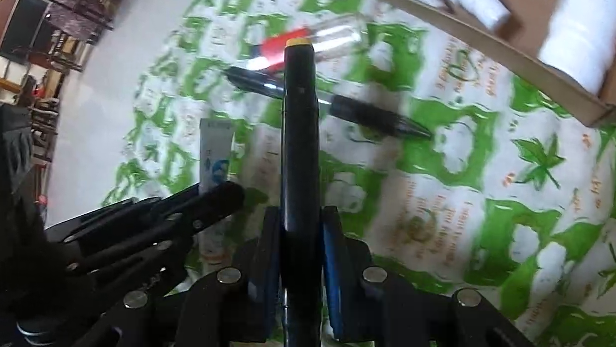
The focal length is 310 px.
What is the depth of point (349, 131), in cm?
16.1
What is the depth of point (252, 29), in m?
0.22
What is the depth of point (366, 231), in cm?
14.2
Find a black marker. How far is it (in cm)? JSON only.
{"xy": [300, 149], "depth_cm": 11.6}
